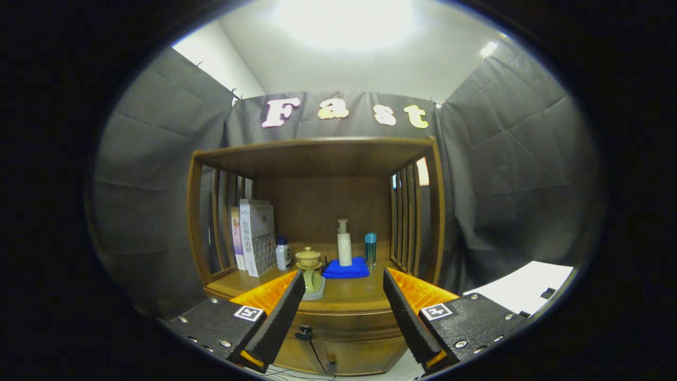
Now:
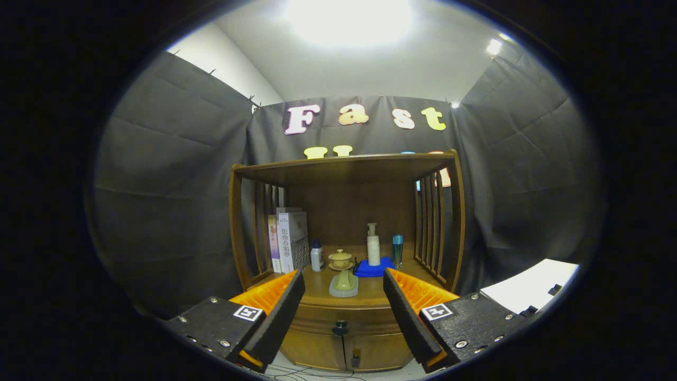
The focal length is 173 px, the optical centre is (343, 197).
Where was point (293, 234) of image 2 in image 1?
[256, 229]
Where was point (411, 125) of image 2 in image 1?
[392, 121]
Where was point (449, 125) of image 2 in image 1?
[432, 123]
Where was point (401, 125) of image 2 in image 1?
[381, 121]
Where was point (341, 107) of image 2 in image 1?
[321, 101]
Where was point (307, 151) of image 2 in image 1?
hidden
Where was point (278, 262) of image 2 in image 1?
[242, 258]
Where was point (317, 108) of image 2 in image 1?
[297, 101]
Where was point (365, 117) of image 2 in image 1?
[345, 112]
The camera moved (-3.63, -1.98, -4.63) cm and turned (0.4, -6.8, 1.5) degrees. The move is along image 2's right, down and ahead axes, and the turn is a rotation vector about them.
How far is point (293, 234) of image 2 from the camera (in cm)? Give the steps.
In image 1: (256, 229)
Lens distortion: too large to triangulate
Depth ~ 51.2 cm
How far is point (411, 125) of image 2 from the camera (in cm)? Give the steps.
In image 1: (392, 121)
Lens distortion: too large to triangulate
Depth ~ 121.8 cm
